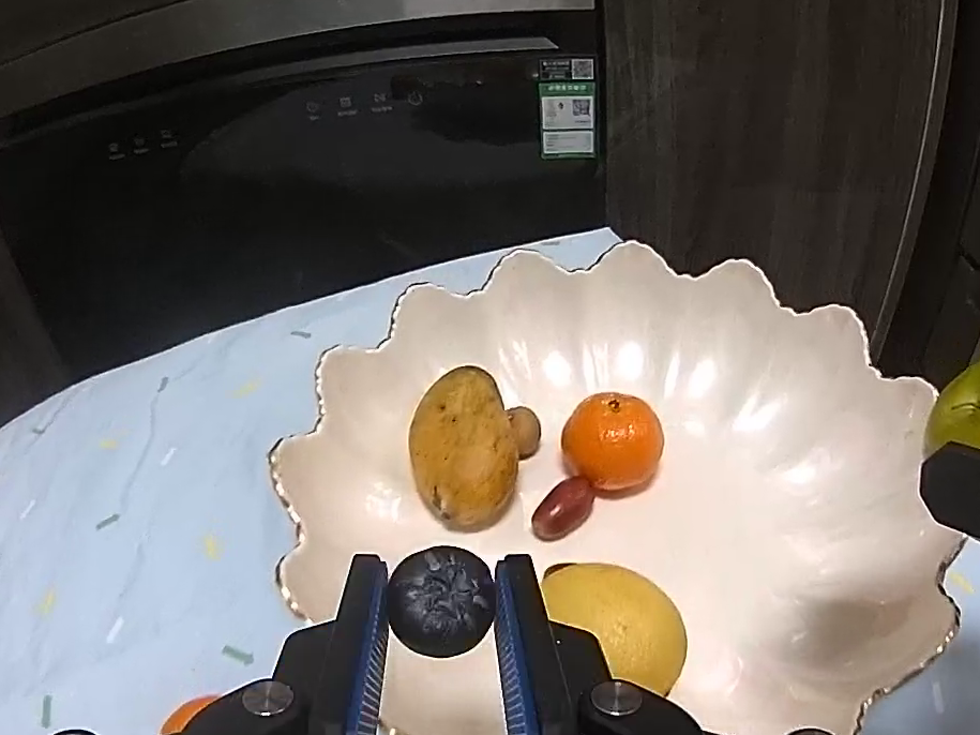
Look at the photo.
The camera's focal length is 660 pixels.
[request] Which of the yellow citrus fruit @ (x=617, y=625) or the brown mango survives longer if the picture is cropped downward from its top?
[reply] the yellow citrus fruit
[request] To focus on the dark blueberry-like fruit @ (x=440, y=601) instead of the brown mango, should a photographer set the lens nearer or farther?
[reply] nearer
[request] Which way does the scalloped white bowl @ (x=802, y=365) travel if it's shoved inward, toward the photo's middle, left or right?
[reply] left
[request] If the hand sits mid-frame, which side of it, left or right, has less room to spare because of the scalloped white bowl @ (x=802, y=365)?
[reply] right
